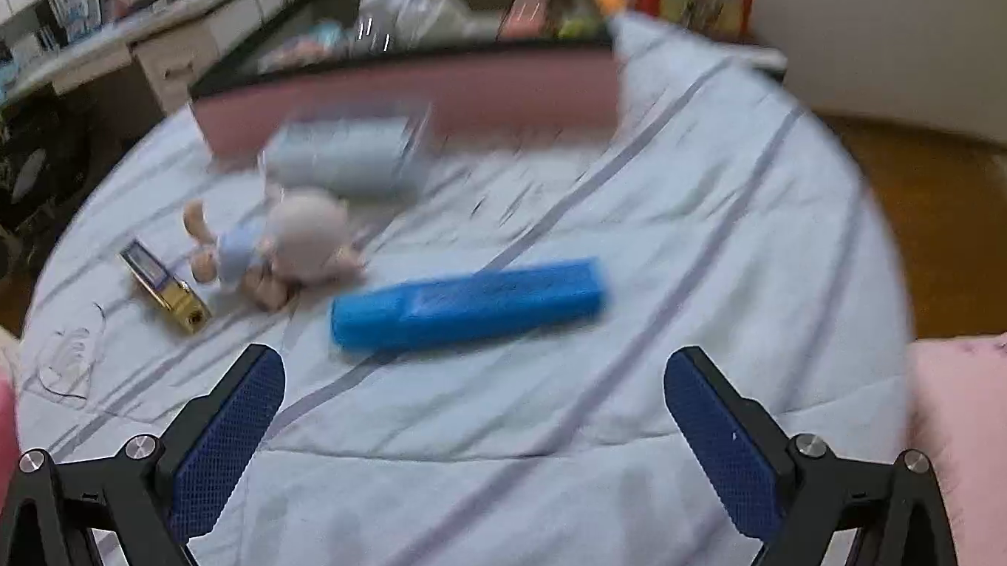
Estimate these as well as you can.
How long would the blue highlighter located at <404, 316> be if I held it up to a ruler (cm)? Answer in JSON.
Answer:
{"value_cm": 10.0}
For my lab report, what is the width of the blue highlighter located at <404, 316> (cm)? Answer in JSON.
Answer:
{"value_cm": 2.4}
